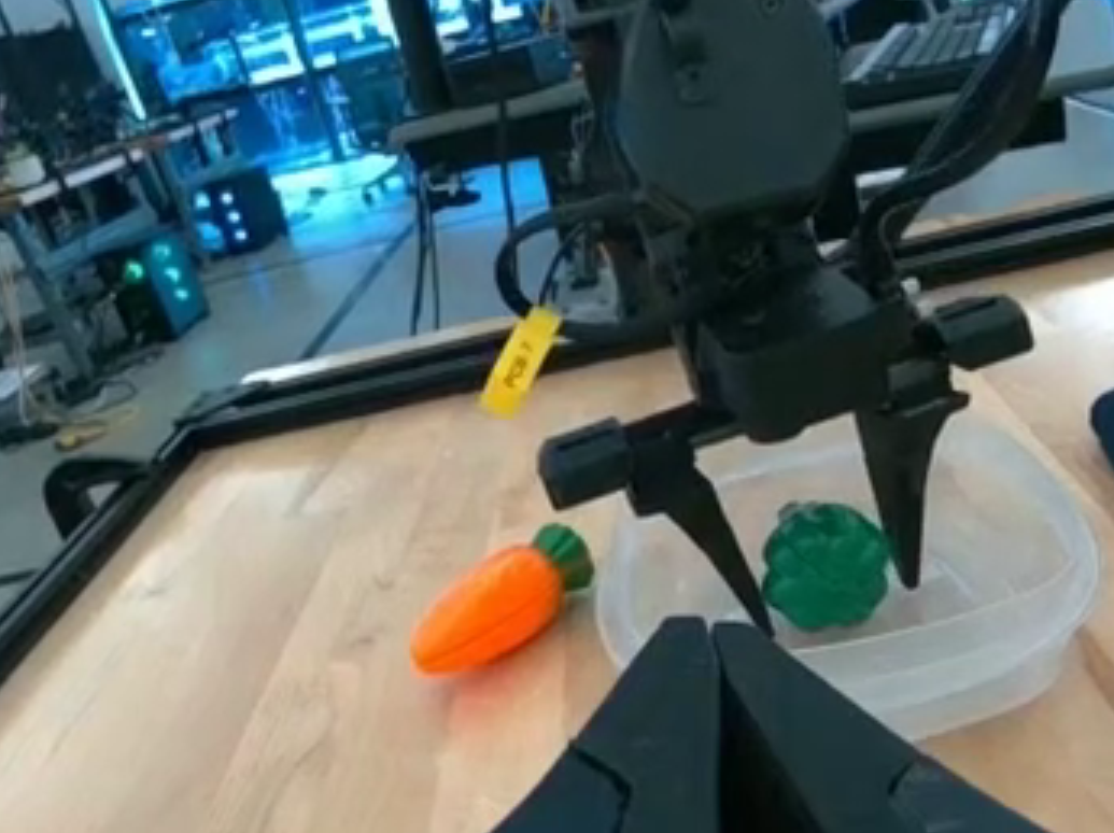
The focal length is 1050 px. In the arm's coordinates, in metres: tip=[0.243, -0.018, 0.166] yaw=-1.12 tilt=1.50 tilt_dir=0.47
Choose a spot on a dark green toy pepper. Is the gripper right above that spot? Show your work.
Dark green toy pepper: pixel (828, 547)
Spot straight below the gripper: below the picture
Gap right in the picture ≈ 0.038 m
Gap up in the picture ≈ 0.262 m
Picture right, in the arm's axes = (cos(yaw), sin(yaw)) = (cos(-1.12), sin(-1.12)) = (0.436, -0.900)
Picture up, in the arm's axes = (-sin(yaw), cos(yaw)) = (0.900, 0.436)
Move = gap right * picture right + gap up * picture up = 0.038 * (0.436, -0.900) + 0.262 * (0.900, 0.436) = (0.252, 0.080) m
Goal = tip + move = (0.243, -0.018) + (0.252, 0.080) = (0.495, 0.062) m
Distance to move = sqrt(0.252^2 + 0.080^2) = 0.264 m
Lined up (within 0.02 m)? 0.264 >= 0.02, so no
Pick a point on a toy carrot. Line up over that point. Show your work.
Toy carrot: pixel (498, 608)
Spot straight below the gripper: below the picture
Gap right in the picture ≈ -0.100 m
Gap up in the picture ≈ 0.292 m
Picture right, in the arm's axes = (cos(yaw), sin(yaw)) = (cos(-1.12), sin(-1.12)) = (0.436, -0.900)
Picture up, in the arm's axes = (-sin(yaw), cos(yaw)) = (0.900, 0.436)
Move = gap right * picture right + gap up * picture up = -0.100 * (0.436, -0.900) + 0.292 * (0.900, 0.436) = (0.219, 0.217) m
Goal = tip + move = (0.243, -0.018) + (0.219, 0.217) = (0.462, 0.199) m
Distance to move = sqrt(0.219^2 + 0.217^2) = 0.308 m
Lined up before moving (within 0.02 m)? 0.308 >= 0.02, so no
